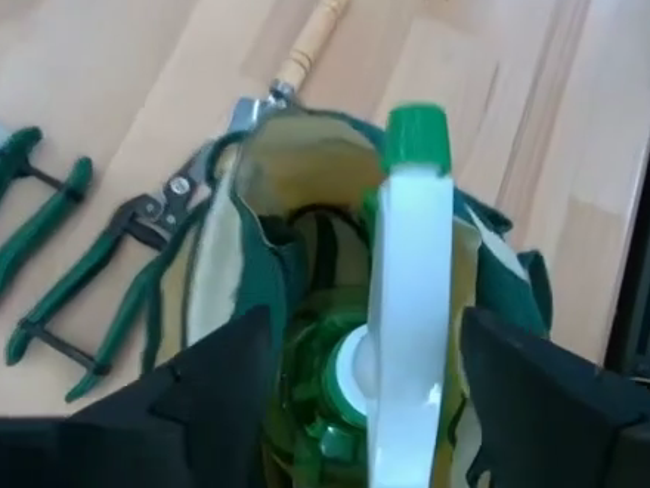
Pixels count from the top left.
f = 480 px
<question>What distance separates the surface at (200, 114) from the camera? Reply in plain English.</question>
<answer>Looks like 30.6 cm.</answer>
<question>need distance the surface at (148, 377) to the sprayer at (402, 327)
Reply in plain English.</question>
<answer>approx 5.5 cm</answer>
<question>how far away is the surface at (113, 203) from the surface at (36, 33)
Reply in plain English.</question>
<answer>About 13.0 cm.</answer>
<question>Hey, which is nearer the camera, the sprayer at (402, 327) or the surface at (62, 229)? Reply in plain English.</question>
<answer>I'd say the sprayer at (402, 327).</answer>
<question>Give me the depth of the surface at (113, 203). Reply in plain English.</question>
<answer>28.8 cm, roughly.</answer>
<question>How far does the camera sit from the surface at (148, 377)? Reply in plain English.</question>
<answer>Close to 6.9 cm.</answer>
